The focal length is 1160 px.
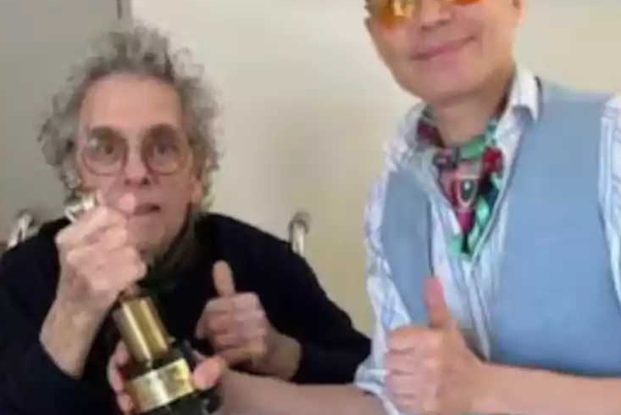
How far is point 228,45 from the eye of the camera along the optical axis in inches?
79.7

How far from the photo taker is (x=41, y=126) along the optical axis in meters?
1.70

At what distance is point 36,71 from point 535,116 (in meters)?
2.57

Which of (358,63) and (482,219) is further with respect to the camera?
(358,63)

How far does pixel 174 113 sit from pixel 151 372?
51 centimetres

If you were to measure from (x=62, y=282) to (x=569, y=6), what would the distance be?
1.00m

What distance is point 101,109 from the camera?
1542mm

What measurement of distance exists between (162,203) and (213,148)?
16 centimetres

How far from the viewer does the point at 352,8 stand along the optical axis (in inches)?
77.4

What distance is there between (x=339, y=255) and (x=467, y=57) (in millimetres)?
913

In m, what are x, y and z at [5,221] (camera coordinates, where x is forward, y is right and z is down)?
(3.75, -1.00, 0.04)

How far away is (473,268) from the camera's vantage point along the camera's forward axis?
1279mm

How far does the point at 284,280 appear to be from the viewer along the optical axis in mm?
1719

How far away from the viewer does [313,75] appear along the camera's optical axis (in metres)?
2.01

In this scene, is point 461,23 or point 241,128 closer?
point 461,23

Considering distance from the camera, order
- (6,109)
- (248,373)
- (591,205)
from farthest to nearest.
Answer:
(6,109) > (248,373) > (591,205)

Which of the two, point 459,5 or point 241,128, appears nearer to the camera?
point 459,5

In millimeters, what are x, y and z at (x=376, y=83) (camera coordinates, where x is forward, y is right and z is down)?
(2000, 114, -214)

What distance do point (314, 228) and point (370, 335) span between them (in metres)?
0.22

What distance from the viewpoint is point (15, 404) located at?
4.80ft

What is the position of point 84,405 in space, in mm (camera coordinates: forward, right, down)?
(1450, -284, 247)

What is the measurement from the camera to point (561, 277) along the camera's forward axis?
1226 millimetres

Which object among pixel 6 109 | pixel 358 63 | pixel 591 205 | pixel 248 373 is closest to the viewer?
pixel 591 205
